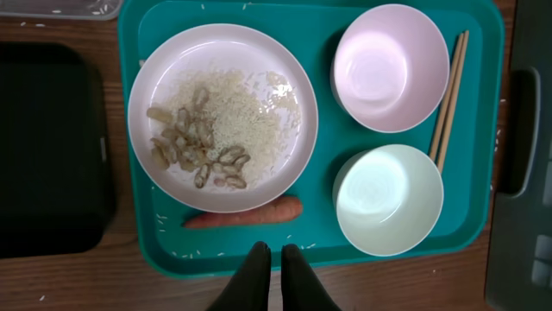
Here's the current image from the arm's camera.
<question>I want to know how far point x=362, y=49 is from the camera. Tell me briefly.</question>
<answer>The distance from the camera to point x=362, y=49 is 303 mm.</answer>
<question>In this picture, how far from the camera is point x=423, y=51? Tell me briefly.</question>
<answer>The camera sees point x=423, y=51 at a depth of 288 mm.</answer>
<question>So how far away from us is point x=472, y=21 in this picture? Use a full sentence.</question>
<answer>The distance between the camera and point x=472, y=21 comes out to 320 mm.</answer>
